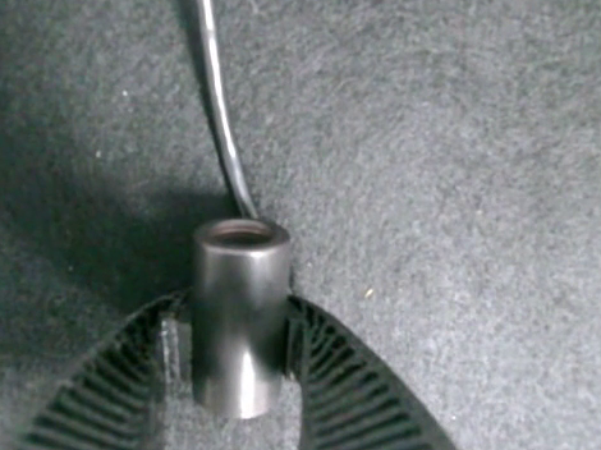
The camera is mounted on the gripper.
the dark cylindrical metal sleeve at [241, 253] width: 17 millimeters
